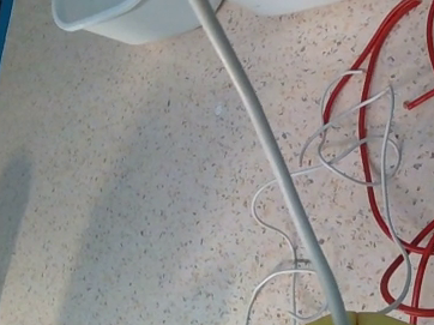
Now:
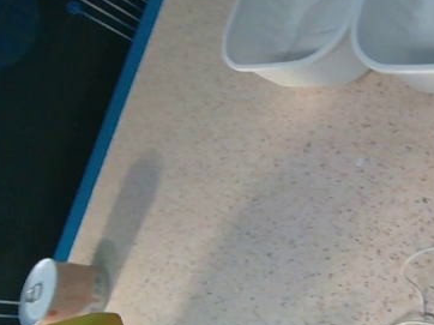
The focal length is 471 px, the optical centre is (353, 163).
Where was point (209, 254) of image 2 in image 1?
[85, 246]
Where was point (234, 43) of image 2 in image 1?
[65, 2]
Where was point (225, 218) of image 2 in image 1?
[97, 203]
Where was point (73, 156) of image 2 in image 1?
out of view
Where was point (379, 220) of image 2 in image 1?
[243, 168]
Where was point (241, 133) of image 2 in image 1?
[104, 107]
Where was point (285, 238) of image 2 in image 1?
[155, 210]
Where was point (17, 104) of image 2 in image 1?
out of view
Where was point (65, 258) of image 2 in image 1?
out of view
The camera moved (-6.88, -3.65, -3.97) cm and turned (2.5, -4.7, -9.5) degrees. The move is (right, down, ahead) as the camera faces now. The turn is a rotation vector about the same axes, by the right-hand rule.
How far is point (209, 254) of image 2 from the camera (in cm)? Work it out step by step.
Same point in image 1: (85, 246)
Lens distortion: small
Corrected for the turn = (85, 246) rotated by (-2.5, 4.7, 9.5) degrees = (121, 222)
Parallax in x = 121 - 209 = -88 px
Pixels from centre = 121 - 353 = -232 px
Depth = (focal length · move right - pixels from centre · move ahead) / parallax = (471 · (-6.88) - (-232) · (-3.97)) / (-88) = (-3240.48 - 921.04) / (-88) = -4161.52 / (-88) = 47.3 cm
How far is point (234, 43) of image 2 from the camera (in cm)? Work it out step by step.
Same point in image 1: (65, 2)
Lens distortion: small
Corrected for the turn = (65, 2) rotated by (-2.5, 4.7, 9.5) degrees = (146, -9)
Parallax in x = 146 - 234 = -88 px
Pixels from centre = 146 - 353 = -207 px
Depth = (focal length · move right - pixels from centre · move ahead) / parallax = (471 · (-6.88) - (-207) · (-3.97)) / (-88) = (-3240.48 - 821.79) / (-88) = -4062.27 / (-88) = 46.2 cm
